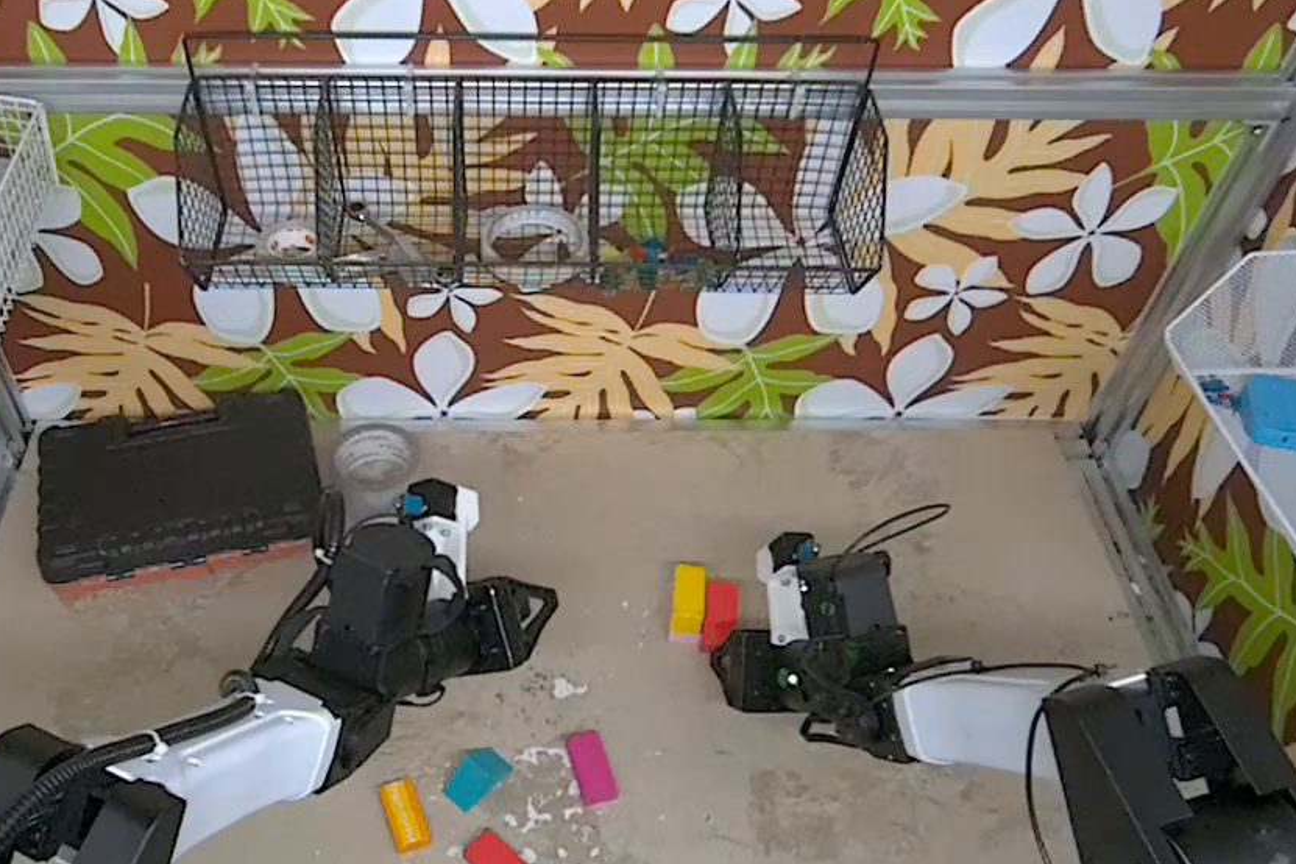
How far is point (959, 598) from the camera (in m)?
1.09
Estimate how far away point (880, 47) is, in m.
0.91
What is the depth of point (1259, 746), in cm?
54.6
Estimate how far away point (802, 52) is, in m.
0.94
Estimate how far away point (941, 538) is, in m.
1.14
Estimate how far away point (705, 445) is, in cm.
122.6
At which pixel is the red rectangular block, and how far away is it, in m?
(485, 853), 0.931 m
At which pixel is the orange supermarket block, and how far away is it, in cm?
(410, 827), 92.8 cm
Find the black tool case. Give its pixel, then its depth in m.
(158, 492), 1.120 m
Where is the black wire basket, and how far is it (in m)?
(334, 159), 0.985 m
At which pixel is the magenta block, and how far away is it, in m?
(598, 785), 0.963 m
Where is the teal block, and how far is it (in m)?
(479, 771), 0.952 m
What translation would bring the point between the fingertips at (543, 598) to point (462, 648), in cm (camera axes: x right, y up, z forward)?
-6.1, -3.1, -10.0
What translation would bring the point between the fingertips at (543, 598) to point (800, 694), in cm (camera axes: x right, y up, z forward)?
19.9, -7.4, -2.1
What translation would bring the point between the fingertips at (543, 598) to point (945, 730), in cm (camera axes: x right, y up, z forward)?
23.9, -7.1, -20.8
